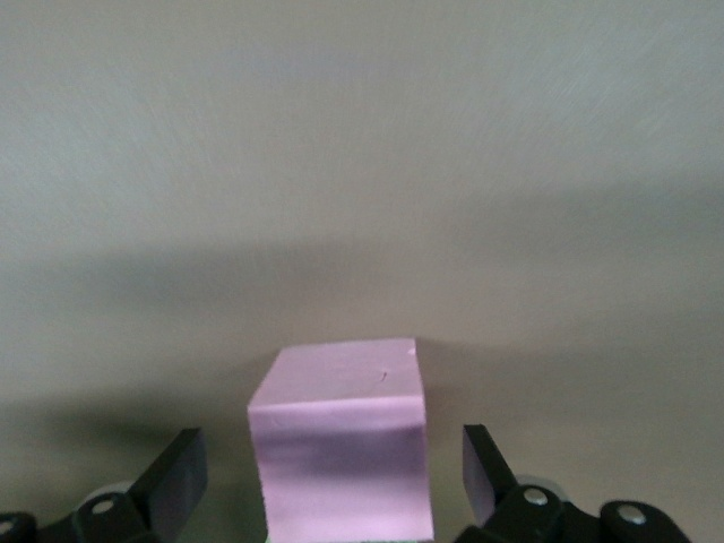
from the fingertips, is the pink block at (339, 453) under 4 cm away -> yep
